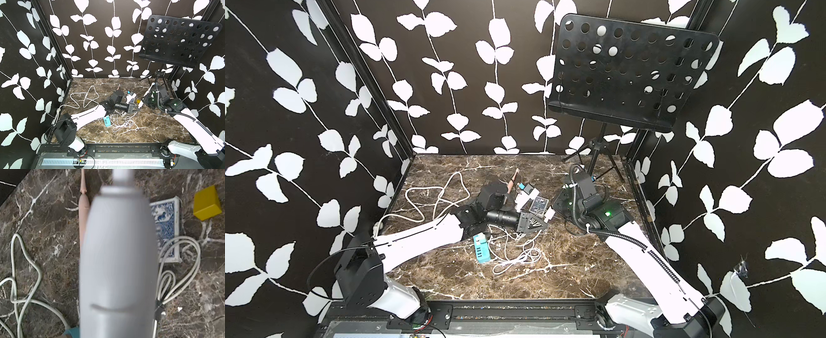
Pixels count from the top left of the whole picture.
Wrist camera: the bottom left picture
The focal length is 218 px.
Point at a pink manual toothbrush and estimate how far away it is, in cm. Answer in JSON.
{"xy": [83, 201], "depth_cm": 44.6}
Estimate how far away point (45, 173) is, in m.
0.559
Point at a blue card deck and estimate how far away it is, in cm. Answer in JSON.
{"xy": [165, 225], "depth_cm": 33.5}
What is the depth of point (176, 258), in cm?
32.3
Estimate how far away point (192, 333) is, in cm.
32.4
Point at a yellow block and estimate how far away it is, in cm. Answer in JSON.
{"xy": [206, 203], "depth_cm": 29.1}
